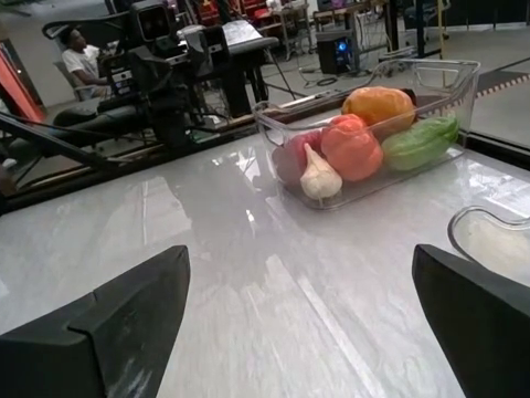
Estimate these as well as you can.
left or right to line up w/ the orange pumpkin near (350, 149)? right
How much does the wrist need to advance for the fingertips to be even with the orange pumpkin near (350, 149)? Round it. about 31 centimeters
